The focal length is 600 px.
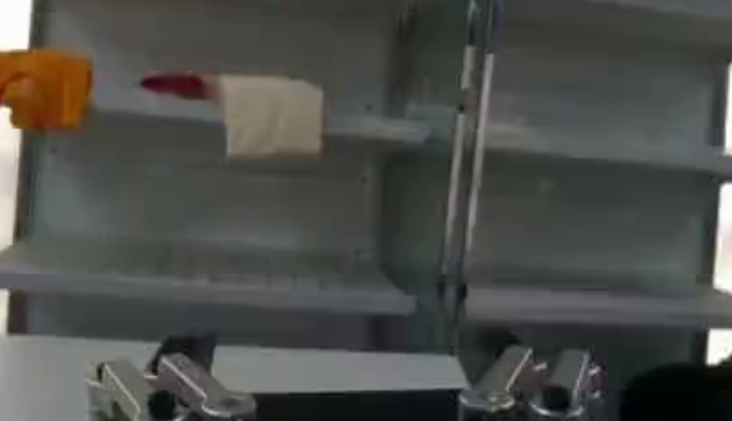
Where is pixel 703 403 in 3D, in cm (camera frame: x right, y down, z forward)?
(78.4, 45.0, 144.5)

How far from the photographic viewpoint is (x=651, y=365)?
5.876 feet

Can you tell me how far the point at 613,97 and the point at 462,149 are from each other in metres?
0.802

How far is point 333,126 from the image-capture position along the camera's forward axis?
121.5 centimetres

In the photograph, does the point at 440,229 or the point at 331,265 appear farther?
the point at 331,265

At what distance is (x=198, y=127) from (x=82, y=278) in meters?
0.513

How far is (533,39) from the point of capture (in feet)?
5.260

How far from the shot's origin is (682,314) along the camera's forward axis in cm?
142.5

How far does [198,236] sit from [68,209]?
13.03 inches

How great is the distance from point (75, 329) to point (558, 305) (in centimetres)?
116.8

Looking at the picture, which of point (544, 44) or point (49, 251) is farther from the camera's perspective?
point (544, 44)

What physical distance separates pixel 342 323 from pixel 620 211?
844mm

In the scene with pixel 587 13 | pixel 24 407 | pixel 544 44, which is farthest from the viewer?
pixel 544 44

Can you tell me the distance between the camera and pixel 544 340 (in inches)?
66.87

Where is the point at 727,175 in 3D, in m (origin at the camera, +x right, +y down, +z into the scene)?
(0.850, -0.083, 1.471)

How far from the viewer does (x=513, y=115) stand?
1.669 metres

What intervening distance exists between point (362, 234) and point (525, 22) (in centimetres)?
67.1

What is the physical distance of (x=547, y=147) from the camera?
1323mm

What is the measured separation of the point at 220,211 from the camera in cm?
153.4

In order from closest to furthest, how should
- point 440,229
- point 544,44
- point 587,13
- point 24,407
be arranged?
point 24,407, point 440,229, point 587,13, point 544,44

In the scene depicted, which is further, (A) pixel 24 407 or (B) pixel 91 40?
(B) pixel 91 40

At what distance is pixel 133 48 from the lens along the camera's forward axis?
1484 mm

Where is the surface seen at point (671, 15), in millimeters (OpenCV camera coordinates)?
(688, -441, 1405)
